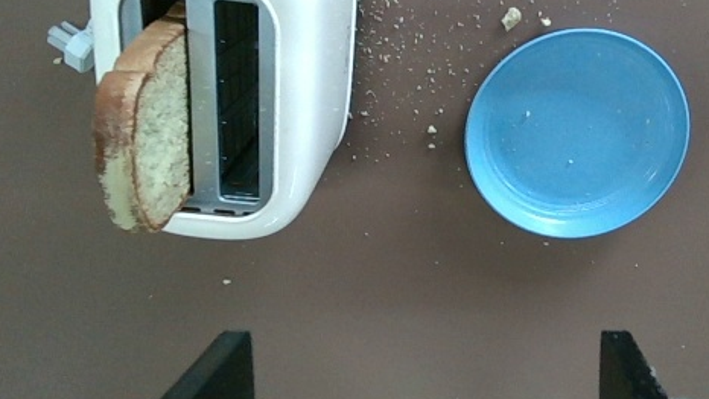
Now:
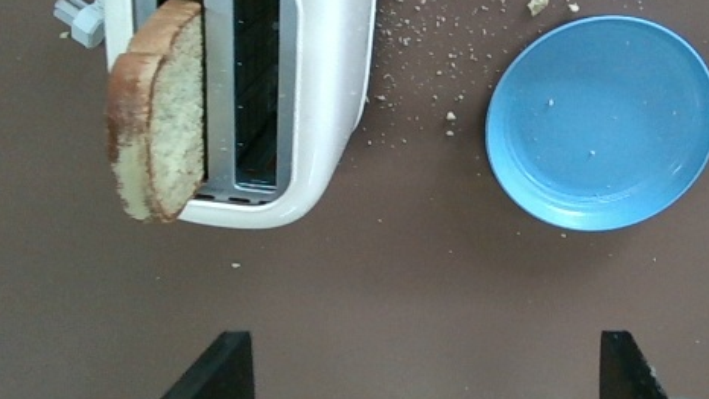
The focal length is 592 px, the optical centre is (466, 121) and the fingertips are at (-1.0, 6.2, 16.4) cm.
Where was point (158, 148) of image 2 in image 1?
[144, 161]
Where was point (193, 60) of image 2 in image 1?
[178, 78]
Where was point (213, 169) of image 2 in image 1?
[199, 183]
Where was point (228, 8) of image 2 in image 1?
[210, 28]
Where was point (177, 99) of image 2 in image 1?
[162, 115]
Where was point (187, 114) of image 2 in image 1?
[172, 130]
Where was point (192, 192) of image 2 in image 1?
[178, 204]
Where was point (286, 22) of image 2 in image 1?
[265, 40]
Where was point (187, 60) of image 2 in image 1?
[171, 77]
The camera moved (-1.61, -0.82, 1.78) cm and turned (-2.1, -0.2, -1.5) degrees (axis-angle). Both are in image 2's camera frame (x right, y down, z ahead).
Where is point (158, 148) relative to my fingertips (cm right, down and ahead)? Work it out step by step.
In image 1: (144, 161)
Lens distortion: small
With the camera's turn undone = (144, 161) rotated by (2.1, 0.2, 1.5) degrees = (147, 131)
Shift in y = 131 - 148 = -17 px
Pixels from centre = 131 - 121 = 10 px
Depth = (focal length * move down - pixels from centre * move ahead) / shift = (592 * (-0.82) - 10 * 1.78) / (-17) = (-485.44 - 17.8) / (-17) = -503.24 / (-17) = 29.6 cm
Right of the camera = (x - centre x) * depth / focal length = (158 - 466) * 29.6 / 592 = -15.4 cm
Down from the camera = (y - centre y) * depth / focal length = (148 - 121) * 29.6 / 592 = 1.4 cm
Offset = (right, down, depth) - fingertips = (-15.4, 1.4, 29.6) - (-1.0, 6.2, 16.4) = (-14.4, -4.8, 13.2) cm
Would the fingertips close on that exact spot? no
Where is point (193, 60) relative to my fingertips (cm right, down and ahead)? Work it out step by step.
In image 1: (178, 78)
Lens distortion: small, but there's too little parallax to triangulate reliably
Depth by eye ≈ 32.0 cm
Right of the camera = (x - centre x) * depth / focal length = (193 - 466) * 32.0 / 592 = -14.8 cm
Down from the camera = (y - centre y) * depth / focal length = (60 - 121) * 32.0 / 592 = -3.3 cm
Offset = (right, down, depth) - fingertips = (-14.8, -3.3, 32.0) - (-1.0, 6.2, 16.4) = (-13.8, -9.5, 15.6) cm
Would the fingertips close on that exact spot? no
